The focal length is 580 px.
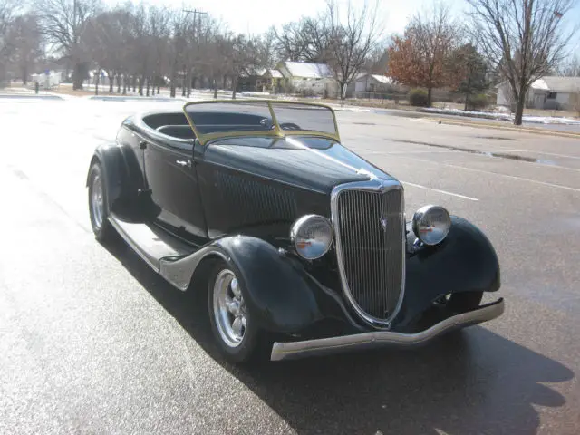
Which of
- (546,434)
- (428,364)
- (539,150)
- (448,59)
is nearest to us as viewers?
(546,434)

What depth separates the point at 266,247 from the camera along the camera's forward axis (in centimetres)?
362

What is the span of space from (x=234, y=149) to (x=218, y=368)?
5.65ft

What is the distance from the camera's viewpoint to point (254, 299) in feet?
11.0

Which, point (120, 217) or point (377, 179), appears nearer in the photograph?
point (377, 179)

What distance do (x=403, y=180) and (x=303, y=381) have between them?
27.0 feet

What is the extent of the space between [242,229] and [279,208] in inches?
17.1

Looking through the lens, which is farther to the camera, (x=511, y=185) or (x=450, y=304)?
(x=511, y=185)

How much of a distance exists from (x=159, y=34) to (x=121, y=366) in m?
56.7

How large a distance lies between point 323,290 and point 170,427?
3.81ft

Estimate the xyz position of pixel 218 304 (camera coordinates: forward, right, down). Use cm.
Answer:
(385, -47, 57)

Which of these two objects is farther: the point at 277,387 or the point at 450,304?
the point at 450,304

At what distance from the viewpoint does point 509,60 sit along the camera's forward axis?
3114cm

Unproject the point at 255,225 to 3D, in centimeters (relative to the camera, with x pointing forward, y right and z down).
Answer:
(418, -25, 6)

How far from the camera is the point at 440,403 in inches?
131

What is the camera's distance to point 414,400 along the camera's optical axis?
11.0ft

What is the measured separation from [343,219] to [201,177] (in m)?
1.51

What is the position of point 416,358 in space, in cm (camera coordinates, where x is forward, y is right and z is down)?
(389, 84, 94)

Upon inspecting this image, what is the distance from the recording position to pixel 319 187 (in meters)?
3.73

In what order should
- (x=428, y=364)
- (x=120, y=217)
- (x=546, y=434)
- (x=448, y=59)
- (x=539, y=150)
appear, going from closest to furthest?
(x=546, y=434), (x=428, y=364), (x=120, y=217), (x=539, y=150), (x=448, y=59)

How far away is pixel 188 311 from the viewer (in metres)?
4.51

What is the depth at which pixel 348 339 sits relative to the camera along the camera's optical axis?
3.22 m

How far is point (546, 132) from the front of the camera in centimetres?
2873
